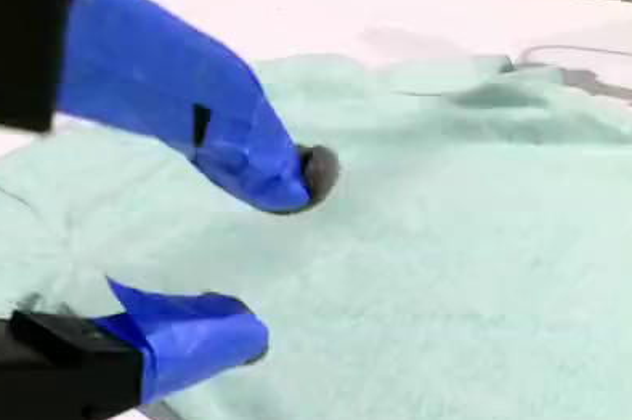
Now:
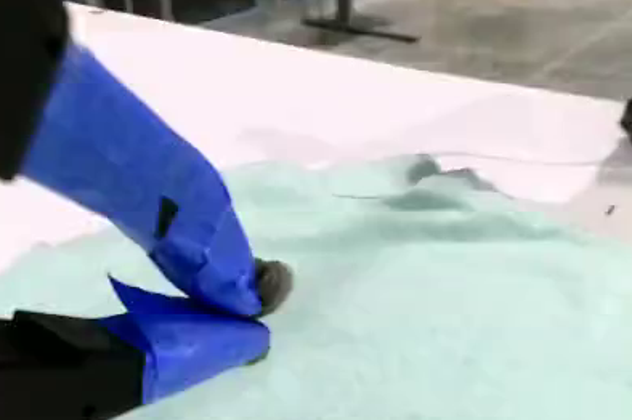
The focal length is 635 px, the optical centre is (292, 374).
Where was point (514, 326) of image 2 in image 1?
[591, 226]
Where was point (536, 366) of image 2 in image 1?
[616, 268]
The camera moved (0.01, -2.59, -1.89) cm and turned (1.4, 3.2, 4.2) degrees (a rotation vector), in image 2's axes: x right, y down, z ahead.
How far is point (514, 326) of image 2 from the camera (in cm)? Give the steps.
Same point in image 1: (591, 226)
Lens distortion: small
Without the rotation = (591, 226) rotated by (-1.4, -3.2, -4.2) degrees = (537, 226)
Parallax in y = 226 - 326 = -100 px
Pixels from centre = 226 - 374 = -148 px
Depth = (focal length × move down - pixels from centre × move ahead) / parallax = (635 × (-2.59) - (-148) × (-1.89)) / (-100) = (-1644.65 - 279.72) / (-100) = -1924.37 / (-100) = 19.2 cm
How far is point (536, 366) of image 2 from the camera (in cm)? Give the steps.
Same point in image 1: (616, 268)
Lens distortion: small
Without the rotation = (616, 268) rotated by (-1.4, -3.2, -4.2) degrees = (564, 265)
Parallax in y = 265 - 366 = -101 px
Pixels from centre = 265 - 374 = -109 px
Depth = (focal length × move down - pixels from centre × move ahead) / parallax = (635 × (-2.59) - (-109) × (-1.89)) / (-101) = (-1644.65 - 206.01) / (-101) = -1850.66 / (-101) = 18.3 cm
